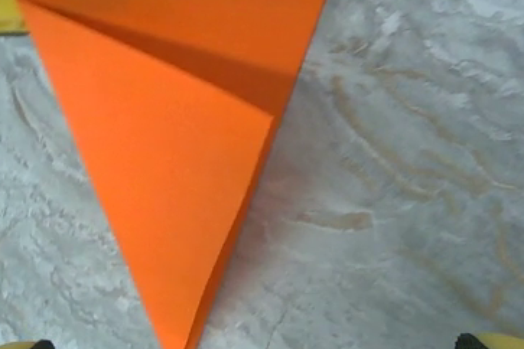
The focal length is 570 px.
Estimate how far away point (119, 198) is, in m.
0.18
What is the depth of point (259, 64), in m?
0.20
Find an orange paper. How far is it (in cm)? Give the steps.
Pixel: (175, 173)
Edges: (29, 27), (280, 120)
Size in pixels = √((280 - 29)² + (120 - 27)²) = 268 px
Physical size ≈ 8.8 cm
Depth = focal length · physical size / size in pixels = 570 · 8.8 / 268 = 18.7 cm
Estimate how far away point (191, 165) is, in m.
0.18
